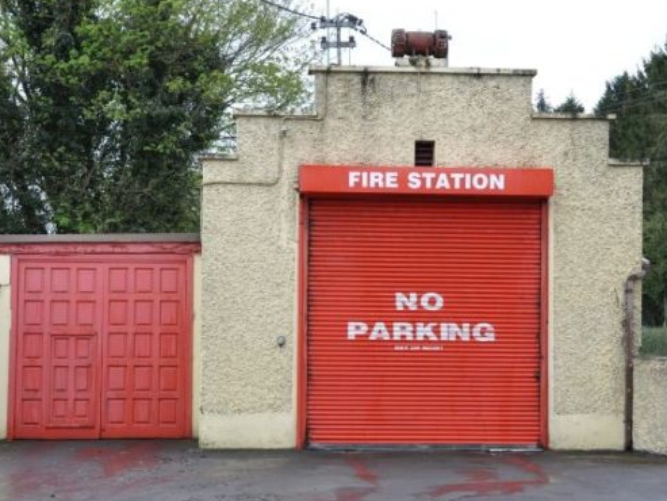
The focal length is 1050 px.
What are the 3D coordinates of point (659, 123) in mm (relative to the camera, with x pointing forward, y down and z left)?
(52941, -6396, -16485)

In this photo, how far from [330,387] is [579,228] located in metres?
3.34

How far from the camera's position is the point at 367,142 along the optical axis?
11713mm

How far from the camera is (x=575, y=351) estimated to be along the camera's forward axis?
11.8 meters

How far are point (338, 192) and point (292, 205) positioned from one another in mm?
544

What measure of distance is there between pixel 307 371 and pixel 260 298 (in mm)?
980

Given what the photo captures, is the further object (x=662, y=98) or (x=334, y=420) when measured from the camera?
(x=662, y=98)

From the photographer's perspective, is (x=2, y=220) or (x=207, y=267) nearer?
(x=207, y=267)

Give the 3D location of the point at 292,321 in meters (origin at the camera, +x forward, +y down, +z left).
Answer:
(11.65, 0.79, 0.45)

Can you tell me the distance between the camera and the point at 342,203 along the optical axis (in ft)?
38.9

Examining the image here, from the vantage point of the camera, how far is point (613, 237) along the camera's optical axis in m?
11.8

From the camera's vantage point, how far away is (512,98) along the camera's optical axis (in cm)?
1180

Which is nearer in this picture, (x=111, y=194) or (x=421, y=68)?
(x=421, y=68)

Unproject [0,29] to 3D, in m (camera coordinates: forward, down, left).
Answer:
(23.18, -4.91, 7.39)

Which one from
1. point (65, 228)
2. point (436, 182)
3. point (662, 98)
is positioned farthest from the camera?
point (662, 98)

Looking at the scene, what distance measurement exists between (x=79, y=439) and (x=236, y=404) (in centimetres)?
231

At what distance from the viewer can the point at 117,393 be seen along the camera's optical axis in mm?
12618

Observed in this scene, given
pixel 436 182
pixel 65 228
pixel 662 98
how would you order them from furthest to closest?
1. pixel 662 98
2. pixel 65 228
3. pixel 436 182

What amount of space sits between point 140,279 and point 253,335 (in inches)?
74.5

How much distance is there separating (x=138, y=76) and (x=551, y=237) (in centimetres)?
1357

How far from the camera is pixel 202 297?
1176 cm

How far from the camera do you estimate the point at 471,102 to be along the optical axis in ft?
38.7

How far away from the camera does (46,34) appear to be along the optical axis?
23276mm
